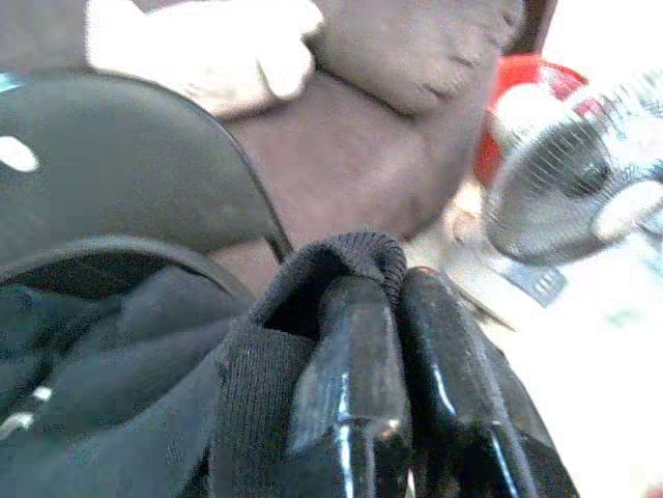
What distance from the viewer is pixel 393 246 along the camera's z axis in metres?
0.096

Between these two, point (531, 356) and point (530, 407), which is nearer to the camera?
point (530, 407)

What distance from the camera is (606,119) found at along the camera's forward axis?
1.673 feet

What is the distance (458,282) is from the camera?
948 mm

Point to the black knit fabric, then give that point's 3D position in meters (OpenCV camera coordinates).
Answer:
(249, 364), at (-0.015, 0.022, 0.077)

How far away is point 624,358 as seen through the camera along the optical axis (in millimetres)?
865

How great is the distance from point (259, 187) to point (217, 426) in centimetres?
33.2

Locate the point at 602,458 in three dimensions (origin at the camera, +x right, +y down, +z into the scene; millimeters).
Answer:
(506, 394, 788)

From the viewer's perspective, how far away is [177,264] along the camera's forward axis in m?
0.254

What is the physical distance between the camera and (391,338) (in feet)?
0.217

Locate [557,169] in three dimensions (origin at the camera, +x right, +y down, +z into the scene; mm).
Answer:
(311, -105, 577)

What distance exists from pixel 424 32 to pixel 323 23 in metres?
0.162

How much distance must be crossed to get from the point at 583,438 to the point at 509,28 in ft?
2.463

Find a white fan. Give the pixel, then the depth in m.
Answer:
(559,196), 0.609 m

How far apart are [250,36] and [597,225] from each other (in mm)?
570

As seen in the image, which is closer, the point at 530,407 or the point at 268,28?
the point at 530,407

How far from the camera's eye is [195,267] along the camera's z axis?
257 mm

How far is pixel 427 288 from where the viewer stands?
0.274 feet

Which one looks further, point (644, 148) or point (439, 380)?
point (644, 148)
